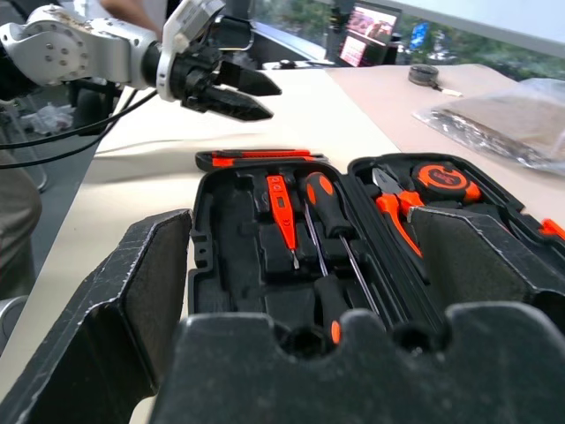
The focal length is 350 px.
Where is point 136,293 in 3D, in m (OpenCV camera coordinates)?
(-0.026, 0.015, 0.062)

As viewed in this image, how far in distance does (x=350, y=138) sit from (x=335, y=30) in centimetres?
93.7

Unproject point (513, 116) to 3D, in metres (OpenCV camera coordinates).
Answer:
(0.325, -0.129, 0.488)

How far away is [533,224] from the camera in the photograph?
29.0 centimetres

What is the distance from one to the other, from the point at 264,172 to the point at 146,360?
29.4cm

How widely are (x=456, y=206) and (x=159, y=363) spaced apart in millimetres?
307

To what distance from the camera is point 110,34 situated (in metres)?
0.319

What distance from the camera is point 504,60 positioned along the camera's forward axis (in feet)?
2.969

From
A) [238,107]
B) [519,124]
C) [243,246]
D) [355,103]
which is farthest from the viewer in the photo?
[355,103]

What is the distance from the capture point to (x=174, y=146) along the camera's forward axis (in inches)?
17.14

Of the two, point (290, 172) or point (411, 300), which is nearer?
point (411, 300)

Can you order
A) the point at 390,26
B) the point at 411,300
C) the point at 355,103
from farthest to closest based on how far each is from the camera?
the point at 390,26 → the point at 355,103 → the point at 411,300

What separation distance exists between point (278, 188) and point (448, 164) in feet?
0.606

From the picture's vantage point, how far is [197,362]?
44mm

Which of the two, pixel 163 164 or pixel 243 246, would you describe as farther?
pixel 163 164

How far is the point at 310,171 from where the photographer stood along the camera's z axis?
0.360 metres

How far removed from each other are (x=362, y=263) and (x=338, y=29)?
118.4cm

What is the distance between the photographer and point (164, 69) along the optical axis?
322 millimetres

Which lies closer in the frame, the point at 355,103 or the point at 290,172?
the point at 290,172

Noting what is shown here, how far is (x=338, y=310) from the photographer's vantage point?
0.223 meters

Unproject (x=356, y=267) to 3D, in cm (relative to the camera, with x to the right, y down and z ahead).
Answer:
(5.5, 4.3, 25.5)

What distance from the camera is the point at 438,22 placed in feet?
3.518

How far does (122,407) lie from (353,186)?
0.945 ft
